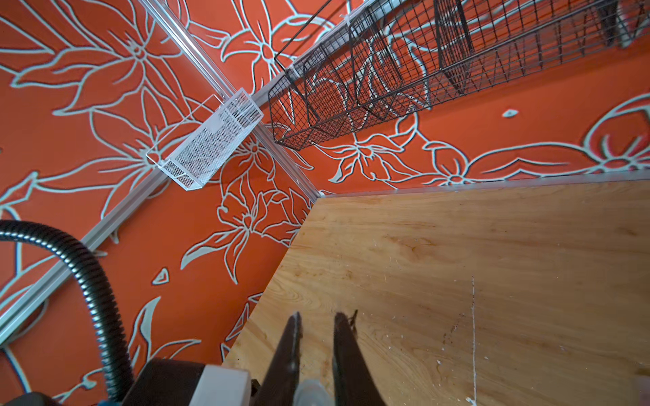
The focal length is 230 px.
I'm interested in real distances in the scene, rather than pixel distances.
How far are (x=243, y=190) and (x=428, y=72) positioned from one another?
0.58 meters

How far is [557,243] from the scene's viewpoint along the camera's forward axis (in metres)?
0.35

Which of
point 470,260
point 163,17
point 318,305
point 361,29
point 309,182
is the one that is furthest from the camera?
point 309,182

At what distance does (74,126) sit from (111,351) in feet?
2.08

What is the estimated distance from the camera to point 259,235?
2.518 feet

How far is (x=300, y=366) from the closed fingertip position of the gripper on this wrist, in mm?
478

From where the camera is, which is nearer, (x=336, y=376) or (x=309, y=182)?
(x=336, y=376)

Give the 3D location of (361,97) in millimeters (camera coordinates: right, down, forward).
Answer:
(99, -207, 508)

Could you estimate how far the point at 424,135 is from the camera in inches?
19.87

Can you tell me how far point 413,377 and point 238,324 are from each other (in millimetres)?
541

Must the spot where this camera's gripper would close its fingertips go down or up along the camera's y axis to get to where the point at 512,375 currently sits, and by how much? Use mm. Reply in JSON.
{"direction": "down", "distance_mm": 164}

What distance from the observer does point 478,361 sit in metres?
0.32

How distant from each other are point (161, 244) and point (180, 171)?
0.702ft

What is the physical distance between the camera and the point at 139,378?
0.303 feet

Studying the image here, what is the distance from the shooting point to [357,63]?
0.46 metres

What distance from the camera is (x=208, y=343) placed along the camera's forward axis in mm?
647

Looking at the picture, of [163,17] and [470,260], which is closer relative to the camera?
[470,260]

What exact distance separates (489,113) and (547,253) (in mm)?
234

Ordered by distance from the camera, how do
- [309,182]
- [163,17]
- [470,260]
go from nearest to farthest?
[470,260] → [163,17] → [309,182]

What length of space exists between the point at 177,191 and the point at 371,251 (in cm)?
53.3

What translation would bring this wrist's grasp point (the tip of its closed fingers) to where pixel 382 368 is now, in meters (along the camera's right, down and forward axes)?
(0.111, 0.223, 0.290)

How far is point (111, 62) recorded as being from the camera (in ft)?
1.77

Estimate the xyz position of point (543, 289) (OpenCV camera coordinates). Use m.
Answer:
(0.324, 0.125, 0.325)

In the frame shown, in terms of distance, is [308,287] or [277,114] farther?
[277,114]

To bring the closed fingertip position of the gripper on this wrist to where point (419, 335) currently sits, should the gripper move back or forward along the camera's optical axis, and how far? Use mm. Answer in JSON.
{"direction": "forward", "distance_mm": 287}

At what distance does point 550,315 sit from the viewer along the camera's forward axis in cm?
30.4

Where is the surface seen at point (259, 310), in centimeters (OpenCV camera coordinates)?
(-17.2, 31.5, 67.1)
